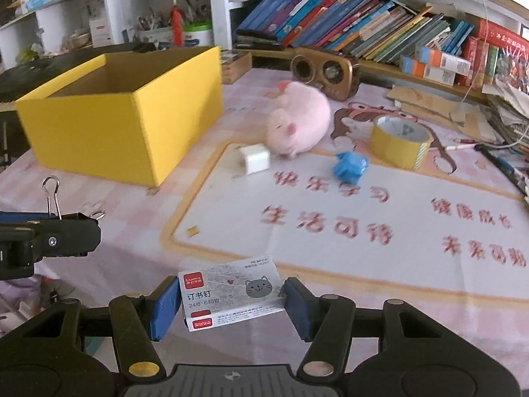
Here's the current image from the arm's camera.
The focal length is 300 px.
Q1. Which should you avoid if you want the larger object, the white charger cube at (256, 157) or the yellow tape roll?
A1. The white charger cube.

Q2. True or false: the white charger cube at (256, 157) is not smaller than the yellow tape roll in real life?
A2. False.

Q3. To find the white charger cube at (256, 157) in the image after spotting the yellow tape roll, should I look right or left?
A3. Left.

Q4. The yellow tape roll would linger in the frame longest under a pan in which direction, right or left?
A4. Right.

